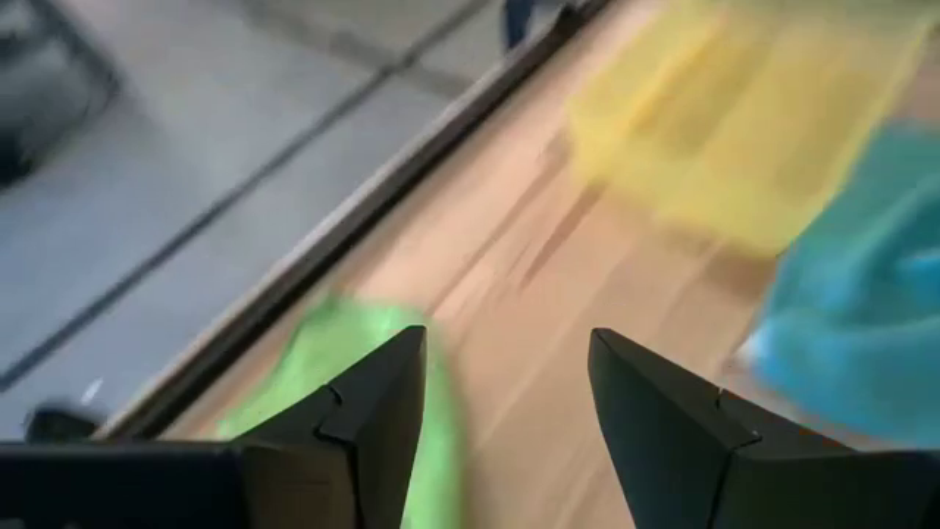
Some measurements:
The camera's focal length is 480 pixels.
(1) How far to the side of the end effector does the teal towel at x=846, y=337 lie?
a) 216 millimetres left
b) 216 millimetres right
Solution: b
(2) What is the distance between the camera and the teal towel?
a) 189 millimetres
b) 658 millimetres
c) 286 millimetres
d) 434 millimetres
Solution: c
